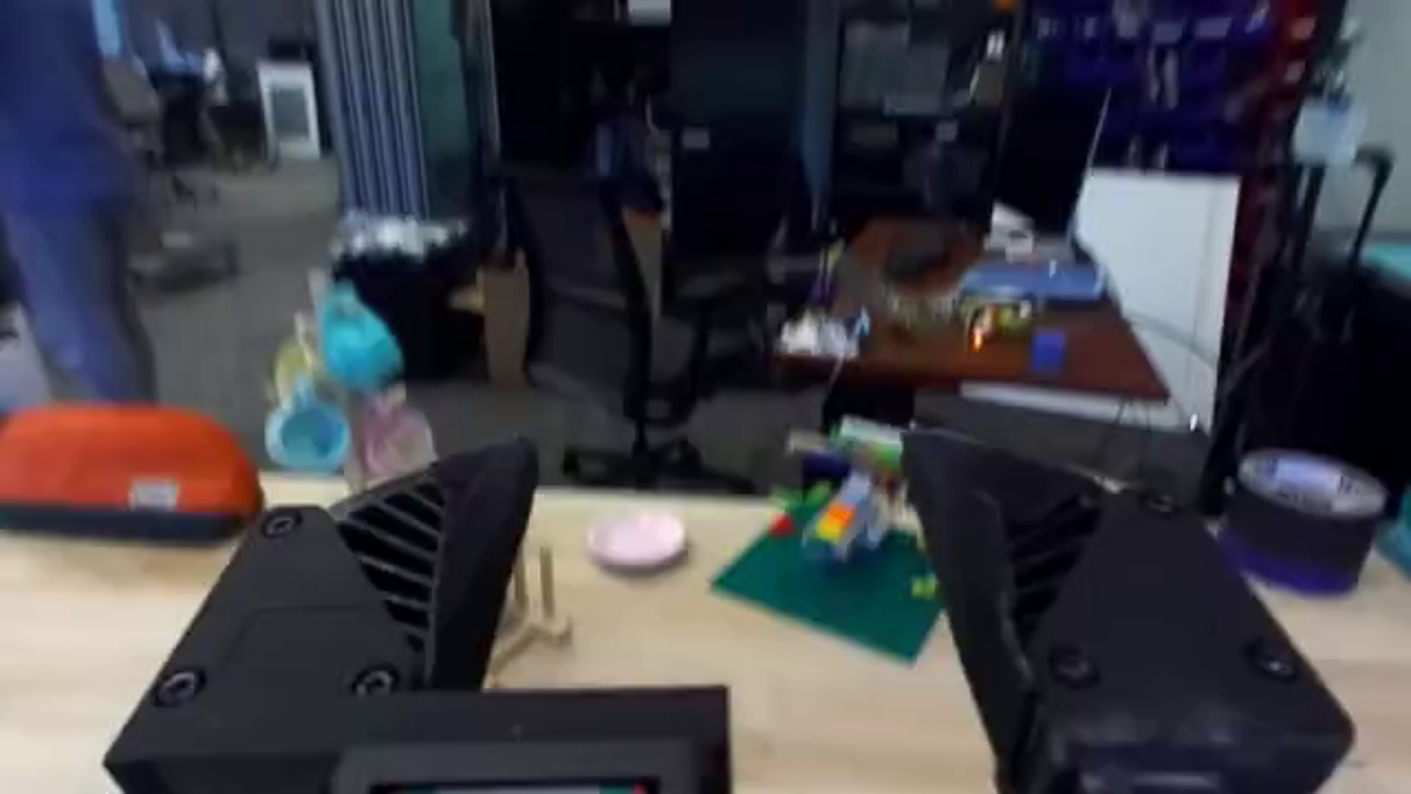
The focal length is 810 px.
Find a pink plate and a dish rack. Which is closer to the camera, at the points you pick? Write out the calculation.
Pink plate: pixel (640, 541), depth ≈ 65.7 cm
Dish rack: pixel (541, 605), depth ≈ 58.6 cm
Comparison: 58.6 < 65.7
Closer to the camera: dish rack
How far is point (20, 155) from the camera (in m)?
2.118
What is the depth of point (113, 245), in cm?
234.4
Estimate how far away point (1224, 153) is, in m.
3.178
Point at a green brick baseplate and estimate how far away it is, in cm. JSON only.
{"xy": [849, 578], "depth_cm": 62.1}
